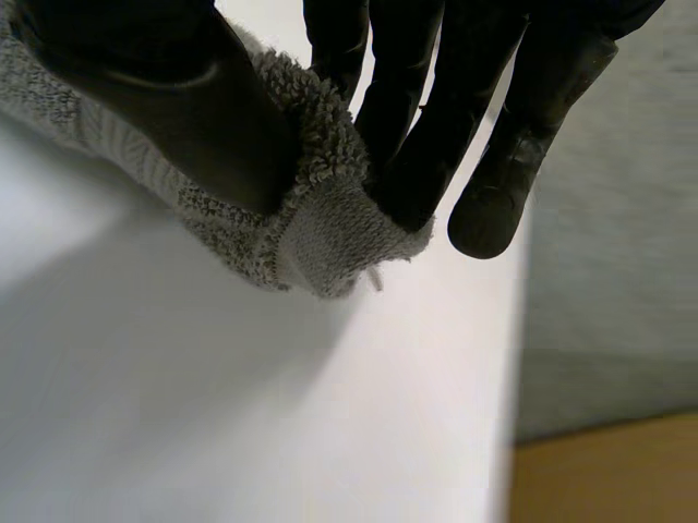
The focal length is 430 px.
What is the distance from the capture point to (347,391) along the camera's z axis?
0.27m

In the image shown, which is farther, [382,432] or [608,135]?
[608,135]

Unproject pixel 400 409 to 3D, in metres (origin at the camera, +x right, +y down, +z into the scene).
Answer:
(0.038, 0.104, 0.295)

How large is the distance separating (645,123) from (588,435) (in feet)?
2.03

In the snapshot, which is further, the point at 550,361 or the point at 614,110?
the point at 550,361

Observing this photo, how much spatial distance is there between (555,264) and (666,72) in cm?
31.9

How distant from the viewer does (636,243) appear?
66.8 centimetres

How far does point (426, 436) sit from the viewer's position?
1.007 feet

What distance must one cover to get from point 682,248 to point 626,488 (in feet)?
1.36

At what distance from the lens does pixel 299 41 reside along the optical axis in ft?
1.17

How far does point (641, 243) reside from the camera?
2.184ft

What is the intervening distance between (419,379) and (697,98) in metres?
0.54

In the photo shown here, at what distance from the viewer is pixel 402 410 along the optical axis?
29.6cm

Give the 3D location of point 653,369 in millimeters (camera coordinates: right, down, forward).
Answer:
(568, 206, 782)

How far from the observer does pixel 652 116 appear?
57.1 centimetres

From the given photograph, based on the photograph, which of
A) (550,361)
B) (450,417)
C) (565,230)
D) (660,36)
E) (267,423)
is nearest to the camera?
(267,423)

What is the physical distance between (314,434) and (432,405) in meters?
0.12

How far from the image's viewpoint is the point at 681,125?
0.56 metres

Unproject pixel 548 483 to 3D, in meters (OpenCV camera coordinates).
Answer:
(0.386, 0.430, 0.810)

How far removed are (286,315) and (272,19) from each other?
241mm

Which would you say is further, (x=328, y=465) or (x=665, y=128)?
(x=665, y=128)

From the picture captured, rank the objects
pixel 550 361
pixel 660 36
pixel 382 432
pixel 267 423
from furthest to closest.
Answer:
1. pixel 550 361
2. pixel 660 36
3. pixel 382 432
4. pixel 267 423

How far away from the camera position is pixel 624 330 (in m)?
0.76
